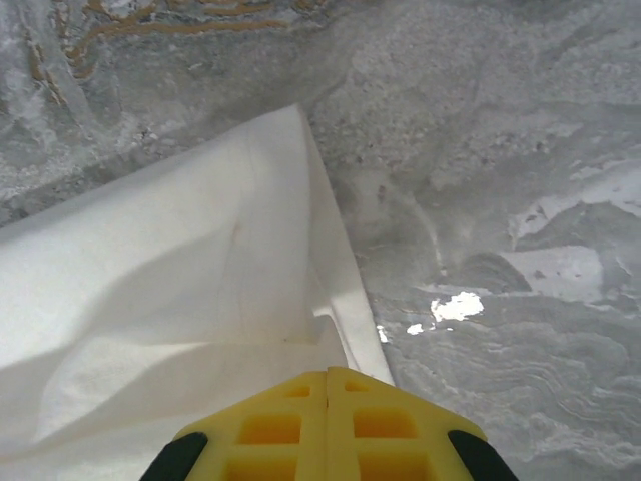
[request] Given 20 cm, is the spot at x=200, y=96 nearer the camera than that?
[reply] Yes
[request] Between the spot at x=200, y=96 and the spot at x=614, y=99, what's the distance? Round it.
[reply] 13 cm
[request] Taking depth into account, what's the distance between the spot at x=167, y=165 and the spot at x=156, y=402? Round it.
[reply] 9 cm
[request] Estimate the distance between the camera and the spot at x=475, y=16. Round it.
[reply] 11 cm
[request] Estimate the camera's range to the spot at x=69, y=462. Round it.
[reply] 15 cm
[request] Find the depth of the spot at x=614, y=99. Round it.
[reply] 12 cm
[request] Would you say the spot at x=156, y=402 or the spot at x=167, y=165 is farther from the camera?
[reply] The spot at x=156, y=402
